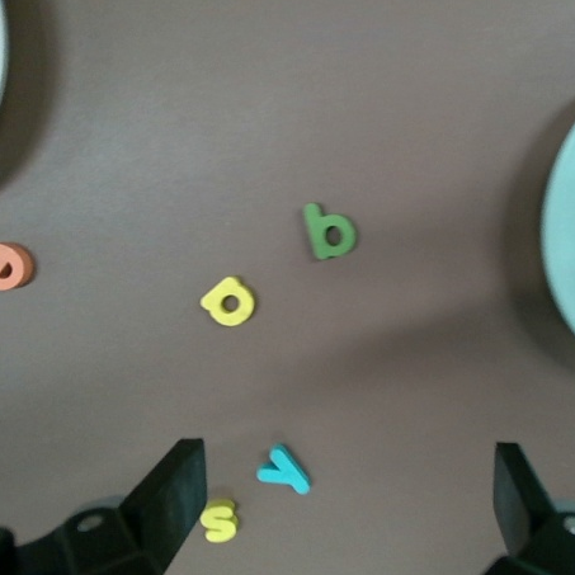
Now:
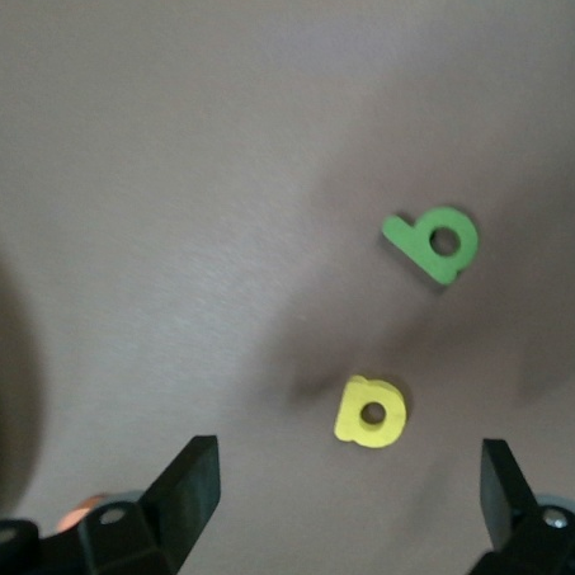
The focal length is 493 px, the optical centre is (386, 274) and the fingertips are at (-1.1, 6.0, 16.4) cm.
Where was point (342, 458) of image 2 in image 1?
[194, 317]
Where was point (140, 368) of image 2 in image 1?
[104, 186]
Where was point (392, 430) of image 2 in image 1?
[235, 319]
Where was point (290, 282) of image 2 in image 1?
[232, 198]
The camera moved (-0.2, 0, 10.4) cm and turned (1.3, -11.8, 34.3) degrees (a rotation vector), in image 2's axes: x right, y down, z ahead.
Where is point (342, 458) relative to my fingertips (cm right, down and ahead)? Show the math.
Match in image 1: (194, 317)
Lens distortion: small
Without the rotation = (194, 317) rotated by (-1.3, 11.8, -34.3) degrees = (355, 393)
Disparity in y = 393 - 458 = -65 px
Pixels from centre = 393 - 274 = 119 px
Depth = (focal length × move down - pixels from centre × move ahead) / disparity = (493 × 0 - 119 × 10.4) / (-65) = (0 - 1237.6) / (-65) = -1237.6 / (-65) = 19.0 cm
Right of the camera = (x - centre x) × depth / focal length = (342 - 386) × 19.0 / 493 = -1.7 cm
Down from the camera = (y - centre y) × depth / focal length = (458 - 274) × 19.0 / 493 = 7.1 cm
From the fingertips = (right, down, depth) - fingertips = (-1.7, 7.1, 19.0) - (-1.1, 6.0, 16.4) = (-0.6, 1.1, 2.6) cm
Is that point where the fingertips would close? no
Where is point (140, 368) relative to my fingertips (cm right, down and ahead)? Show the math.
Match in image 1: (104, 186)
Lens distortion: small
Without the rotation = (104, 186) rotated by (-1.3, 11.8, -34.3) degrees = (224, 335)
Disparity in x = 224 - 140 = 84 px
Pixels from centre = 224 - 386 = -162 px
Depth = (focal length × move right - pixels from centre × move ahead) / disparity = (493 × (-0.2) - (-162) × 10.4) / 84 = (-98.6 - (-1684.8)) / 84 = 1586.2 / 84 = 18.9 cm
Right of the camera = (x - centre x) × depth / focal length = (140 - 386) × 18.9 / 493 = -9.4 cm
Down from the camera = (y - centre y) × depth / focal length = (368 - 274) × 18.9 / 493 = 3.6 cm
From the fingertips = (right, down, depth) - fingertips = (-9.4, 3.6, 18.9) - (-1.1, 6.0, 16.4) = (-8.3, -2.4, 2.5) cm
Is that point where the fingertips would close? no
